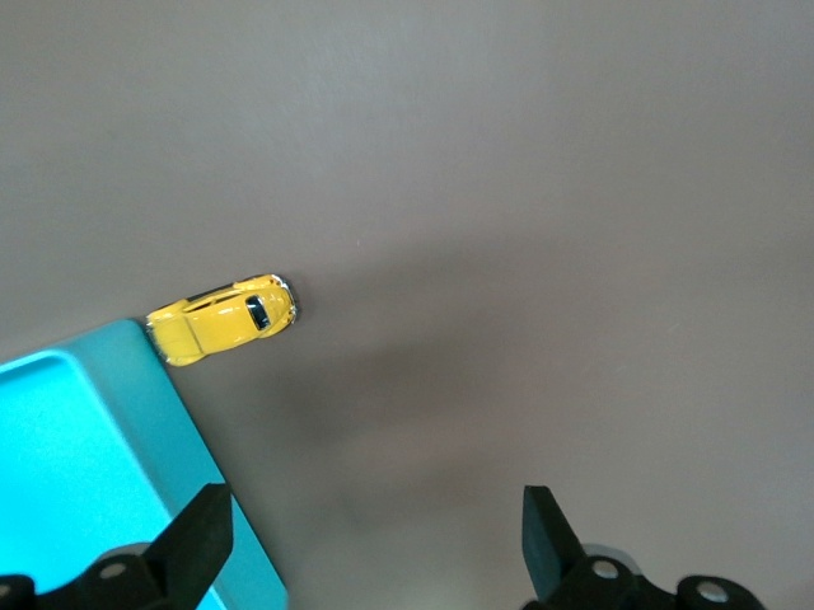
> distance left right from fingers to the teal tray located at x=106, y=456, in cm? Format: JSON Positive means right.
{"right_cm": -24.6}
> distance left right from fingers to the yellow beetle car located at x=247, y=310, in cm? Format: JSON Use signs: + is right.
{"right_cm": -11.0}
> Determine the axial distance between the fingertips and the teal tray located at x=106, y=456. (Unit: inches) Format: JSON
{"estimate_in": 9.4}
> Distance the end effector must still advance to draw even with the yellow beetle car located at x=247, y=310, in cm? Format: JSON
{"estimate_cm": 20.2}
